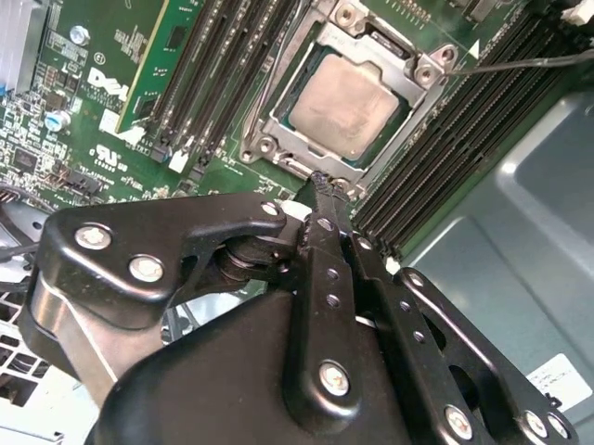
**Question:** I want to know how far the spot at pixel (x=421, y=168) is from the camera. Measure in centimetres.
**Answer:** 20.1 centimetres

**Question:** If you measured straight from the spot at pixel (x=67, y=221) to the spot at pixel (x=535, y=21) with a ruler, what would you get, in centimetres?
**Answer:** 19.9 centimetres

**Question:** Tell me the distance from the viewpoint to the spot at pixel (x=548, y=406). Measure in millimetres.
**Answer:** 88 millimetres

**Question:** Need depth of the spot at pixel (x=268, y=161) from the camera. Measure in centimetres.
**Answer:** 20.0 centimetres

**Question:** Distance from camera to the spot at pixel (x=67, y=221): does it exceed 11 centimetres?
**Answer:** no

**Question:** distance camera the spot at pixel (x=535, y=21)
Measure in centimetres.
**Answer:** 16.3 centimetres

